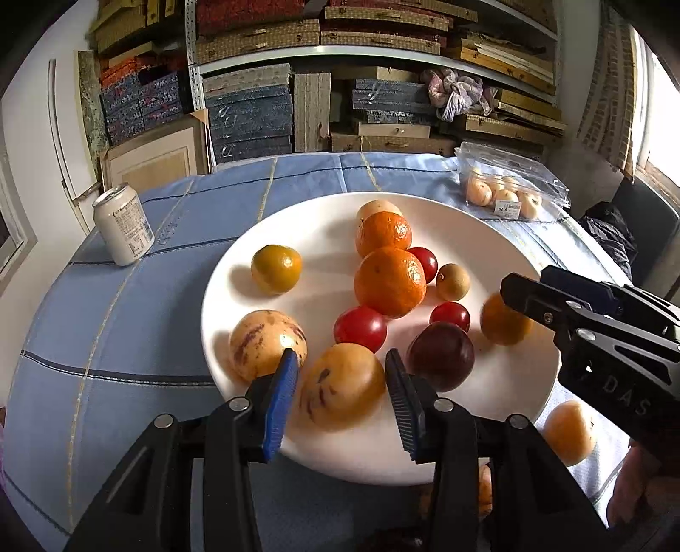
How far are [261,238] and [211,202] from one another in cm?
19.0

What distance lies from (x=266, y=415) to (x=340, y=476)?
0.044m

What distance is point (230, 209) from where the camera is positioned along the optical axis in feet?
1.034

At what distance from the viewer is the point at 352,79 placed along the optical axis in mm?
908

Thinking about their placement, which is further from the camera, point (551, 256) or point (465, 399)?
point (551, 256)

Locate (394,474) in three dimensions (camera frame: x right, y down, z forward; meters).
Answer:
(0.022, 0.077, 0.087)

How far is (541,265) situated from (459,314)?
18.2 centimetres

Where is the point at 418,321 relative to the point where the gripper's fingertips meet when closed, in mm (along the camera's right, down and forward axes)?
(55, -12, 49)

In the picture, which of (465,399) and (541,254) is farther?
(541,254)

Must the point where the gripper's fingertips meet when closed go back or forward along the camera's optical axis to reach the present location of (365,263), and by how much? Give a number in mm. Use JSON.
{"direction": "forward", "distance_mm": 37}

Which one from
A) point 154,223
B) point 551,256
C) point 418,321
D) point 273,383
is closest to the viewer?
point 273,383

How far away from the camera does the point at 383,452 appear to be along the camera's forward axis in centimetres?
10.4

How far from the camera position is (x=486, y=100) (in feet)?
2.794

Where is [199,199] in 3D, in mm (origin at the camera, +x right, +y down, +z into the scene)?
(-220, -139, 346)

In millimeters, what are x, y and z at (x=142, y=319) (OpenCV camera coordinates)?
(-181, 28, 185)

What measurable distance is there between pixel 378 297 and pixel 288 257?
2.74 inches

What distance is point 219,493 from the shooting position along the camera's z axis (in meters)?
0.041

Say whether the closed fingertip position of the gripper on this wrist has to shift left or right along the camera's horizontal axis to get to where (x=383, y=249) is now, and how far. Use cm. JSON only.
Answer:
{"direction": "right", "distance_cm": 2.7}

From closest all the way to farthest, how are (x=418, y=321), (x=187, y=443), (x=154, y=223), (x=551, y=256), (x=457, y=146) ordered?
1. (x=187, y=443)
2. (x=418, y=321)
3. (x=551, y=256)
4. (x=154, y=223)
5. (x=457, y=146)

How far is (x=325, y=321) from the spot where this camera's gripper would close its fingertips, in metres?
0.053

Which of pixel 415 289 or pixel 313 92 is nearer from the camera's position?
pixel 415 289

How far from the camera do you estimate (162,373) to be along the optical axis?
152 millimetres

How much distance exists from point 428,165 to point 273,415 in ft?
1.532

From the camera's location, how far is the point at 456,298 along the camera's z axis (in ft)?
0.590

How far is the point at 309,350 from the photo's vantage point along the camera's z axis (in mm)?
164

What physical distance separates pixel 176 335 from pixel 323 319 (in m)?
0.120

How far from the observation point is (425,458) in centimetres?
6.4
